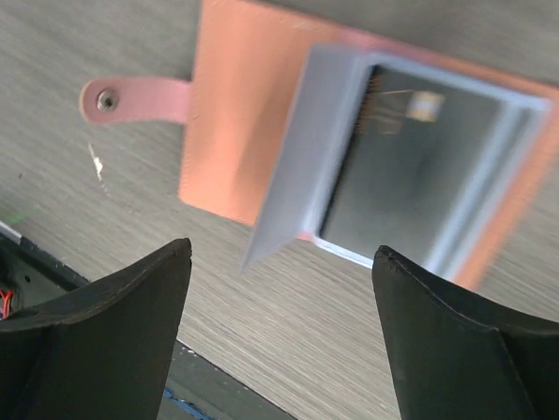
How far off is the point at <370, 118> from whoever took this picture? [centimeters] Round it.

16

Report the depth value at the point at <351, 195>. [centimeters] Round it.

17

Need depth of the point at <493, 134> from the camera. [centimeters] Round it.

14

what depth is the point at <230, 104> at
[centimeters] Round it.

18

Give the depth of the point at <437, 197> relative to the camera. [centimeters] Round it.

16

Where along the depth axis is the point at <158, 194>, counting from the camera? [centimeters] Round it.

23

Determine the distance from the point at <230, 104> to the point at <351, 195>. [centimeters] Round it.

7

